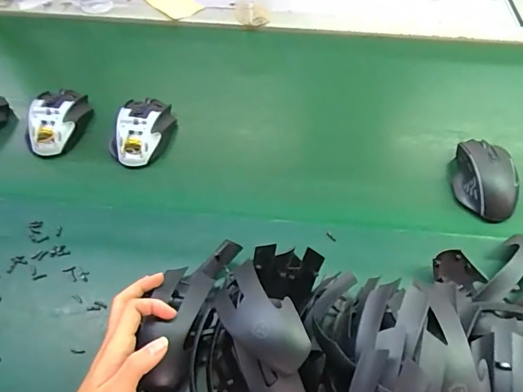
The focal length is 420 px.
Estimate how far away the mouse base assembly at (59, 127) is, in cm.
59.2
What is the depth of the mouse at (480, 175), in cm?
53.4
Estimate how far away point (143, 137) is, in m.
0.559
